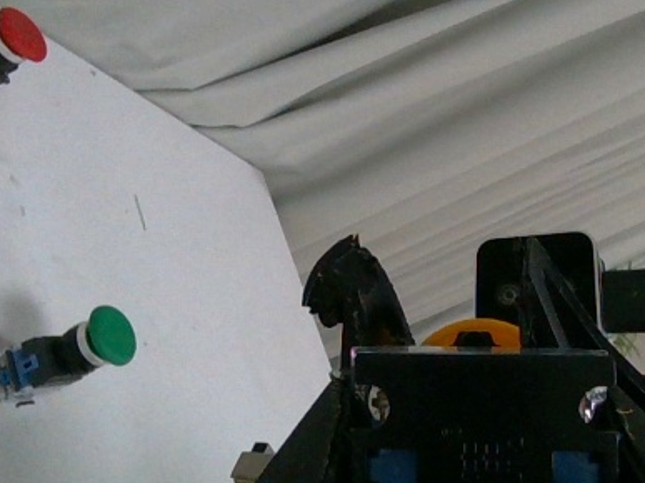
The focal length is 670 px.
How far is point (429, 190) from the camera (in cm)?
118.9
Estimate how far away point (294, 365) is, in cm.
82.9
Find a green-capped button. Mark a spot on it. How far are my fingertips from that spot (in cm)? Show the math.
Where the fingertips would meet: at (464, 380), depth ≈ 10.2 cm
Green-capped button: at (110, 332), depth ≈ 39.2 cm
Forward = object depth - fingertip depth = 39.2 - 10.2 = 29.0 cm
Right of the fingertips ≈ -18.4 cm
Down from the fingertips ≈ 3.3 cm
Straight-line distance = √(forward² + right² + down²) = √(29.0² + (-18.4)² + 3.3²) = 34.5 cm
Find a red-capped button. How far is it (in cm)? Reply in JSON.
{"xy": [17, 30], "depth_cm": 42.7}
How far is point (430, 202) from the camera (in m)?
1.228
